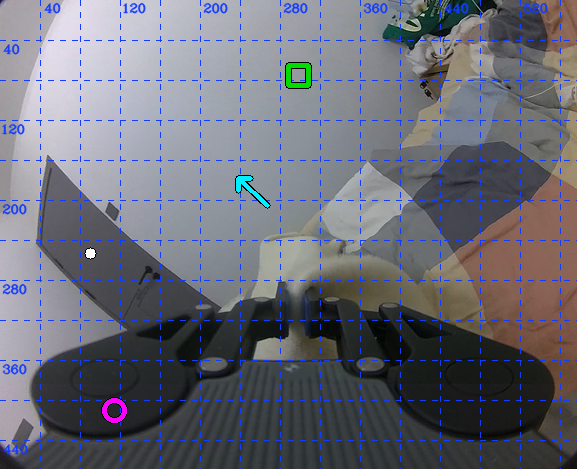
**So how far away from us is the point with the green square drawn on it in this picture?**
Roughly 100.4 centimetres

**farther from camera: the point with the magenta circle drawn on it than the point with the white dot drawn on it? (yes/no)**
No

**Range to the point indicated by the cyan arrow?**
Roughly 121.6 centimetres

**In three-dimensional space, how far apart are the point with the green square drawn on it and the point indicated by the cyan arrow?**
Roughly 53.7 centimetres

